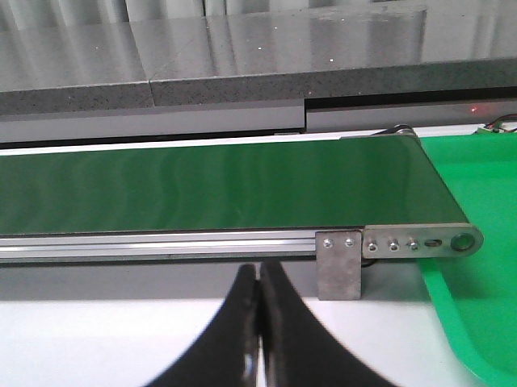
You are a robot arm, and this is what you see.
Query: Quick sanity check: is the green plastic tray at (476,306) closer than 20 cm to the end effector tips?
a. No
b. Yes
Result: a. No
